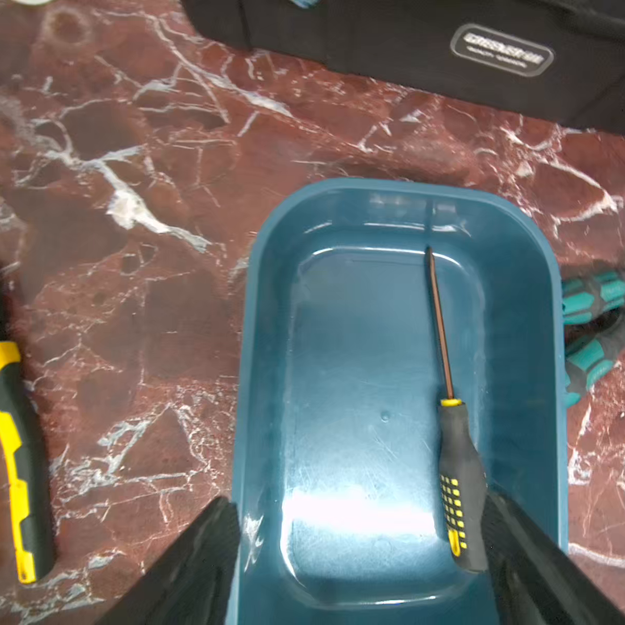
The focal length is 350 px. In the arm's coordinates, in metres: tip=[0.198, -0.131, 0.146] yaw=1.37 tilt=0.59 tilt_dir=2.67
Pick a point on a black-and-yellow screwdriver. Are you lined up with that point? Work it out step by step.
Black-and-yellow screwdriver: at (458, 470)
Where the gripper would land: (323, 416)
Error right in the image ≈ 0.080 m
Error up in the image ≈ -0.029 m
Image right, in the arm's axes = (cos(yaw), sin(yaw)) = (cos(1.37), sin(1.37)) = (0.199, 0.980)
Image up, in the arm's axes = (-sin(yaw), cos(yaw)) = (-0.980, 0.199)
Move = error right × image right + error up × image up = 0.080 × (0.199, 0.980) + (-0.029) × (-0.980, 0.199) = (0.044, 0.073) m
New position = tip + move = (0.198, -0.131) + (0.044, 0.073) = (0.242, -0.058) m
Distance to move = √(0.044² + 0.073²) = 0.085 m
Lined up (within 0.02 m)? 0.085 ≥ 0.02, so no
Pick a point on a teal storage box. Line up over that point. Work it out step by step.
Teal storage box: at (250, 324)
Where the gripper would land: (323, 416)
Error right in the image ≈ -0.039 m
Error up in the image ≈ 0.051 m
Image right, in the arm's axes = (cos(yaw), sin(yaw)) = (cos(1.37), sin(1.37)) = (0.199, 0.980)
Image up, in the arm's axes = (-sin(yaw), cos(yaw)) = (-0.980, 0.199)
Move = error right × image right + error up × image up = -0.039 × (0.199, 0.980) + 0.051 × (-0.980, 0.199) = (-0.058, -0.028) m
New position = tip + move = (0.198, -0.131) + (-0.058, -0.028) = (0.140, -0.159) m
Distance to move = √((-0.058)² + (-0.028)²) = 0.064 m
Lined up already (within 0.02 m)? 0.064 ≥ 0.02, so no
